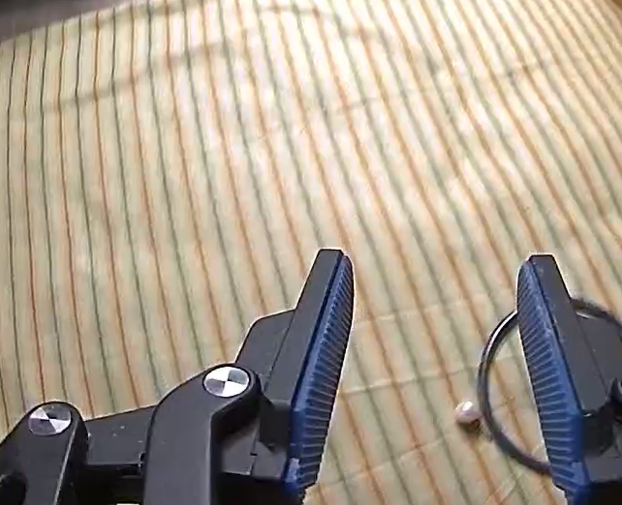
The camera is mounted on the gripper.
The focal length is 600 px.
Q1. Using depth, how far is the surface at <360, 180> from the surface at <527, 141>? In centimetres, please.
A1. Best guess: 7.8cm.

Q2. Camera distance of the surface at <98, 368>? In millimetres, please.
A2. 217mm, roughly.

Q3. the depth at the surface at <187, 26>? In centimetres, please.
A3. The depth is 28.0cm.

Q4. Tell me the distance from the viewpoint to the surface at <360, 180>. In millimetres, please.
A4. It's 245mm away.

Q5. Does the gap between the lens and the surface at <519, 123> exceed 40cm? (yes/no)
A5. No.

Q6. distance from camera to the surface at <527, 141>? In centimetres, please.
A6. It's roughly 25.1cm from the lens.

